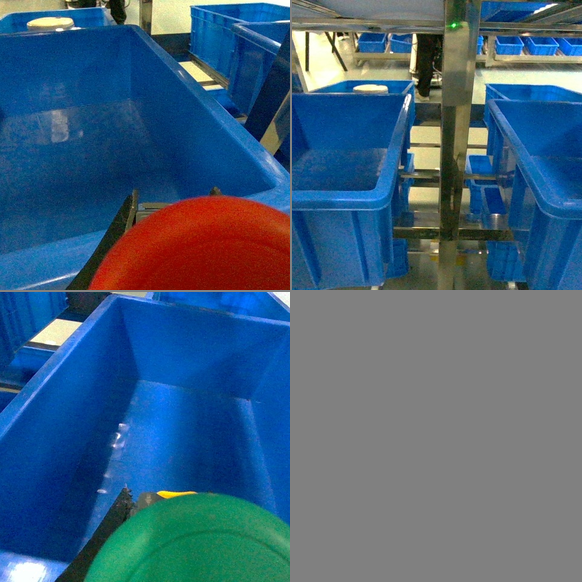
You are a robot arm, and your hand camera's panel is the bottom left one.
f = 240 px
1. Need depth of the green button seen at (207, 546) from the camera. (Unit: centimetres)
Its depth is about 5.8cm.
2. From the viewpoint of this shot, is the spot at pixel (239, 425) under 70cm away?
Yes
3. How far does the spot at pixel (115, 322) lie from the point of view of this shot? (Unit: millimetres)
I'd say 452mm.
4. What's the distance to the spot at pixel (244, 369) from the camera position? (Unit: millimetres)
It's about 511mm away.
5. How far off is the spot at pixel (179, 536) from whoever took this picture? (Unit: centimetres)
It's about 6.0cm away.
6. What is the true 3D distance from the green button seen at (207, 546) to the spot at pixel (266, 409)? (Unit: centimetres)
I get 47.8cm.
